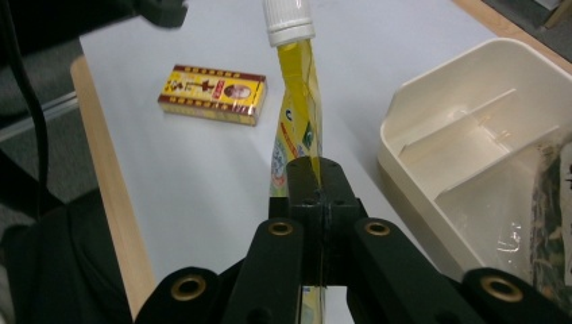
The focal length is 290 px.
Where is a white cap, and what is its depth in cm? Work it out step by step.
Pixel: (282, 18)
Opposite edges: (268, 23), (309, 14)
Span in the image = √((309 − 268)² + (23 − 14)²) = 42 px
Actual span ≈ 1.3 cm
Depth = focal length × actual span / span in the image = 290 × 1.3 / 42 = 9.0 cm
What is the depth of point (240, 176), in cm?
31.7
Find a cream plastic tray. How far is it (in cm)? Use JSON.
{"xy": [474, 116], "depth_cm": 27.5}
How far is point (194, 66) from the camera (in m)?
0.363
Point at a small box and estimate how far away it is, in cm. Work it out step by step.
Pixel: (213, 93)
Opposite edges: (164, 86), (263, 101)
Span in the image = √((263 − 164)² + (101 − 86)²) = 100 px
Actual span ≈ 12.2 cm
Depth = focal length × actual span / span in the image = 290 × 12.2 / 100 = 35.4 cm
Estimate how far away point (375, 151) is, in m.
0.318
